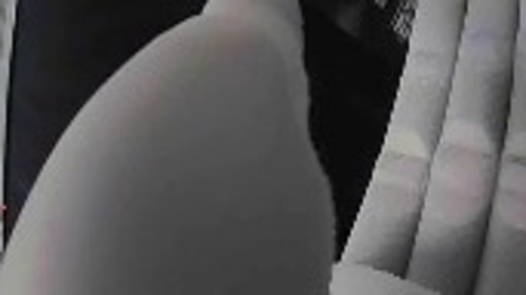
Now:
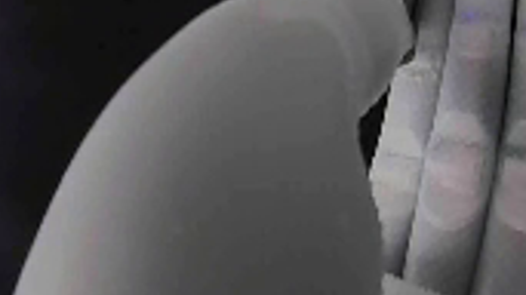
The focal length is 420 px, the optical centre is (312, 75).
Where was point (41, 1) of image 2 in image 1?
[100, 11]
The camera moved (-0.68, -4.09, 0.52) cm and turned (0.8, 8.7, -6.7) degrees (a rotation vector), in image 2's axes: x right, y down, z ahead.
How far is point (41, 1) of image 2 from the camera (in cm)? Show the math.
Match in image 1: (100, 11)
Lens distortion: too large to triangulate
Estimated depth ≈ 84.2 cm
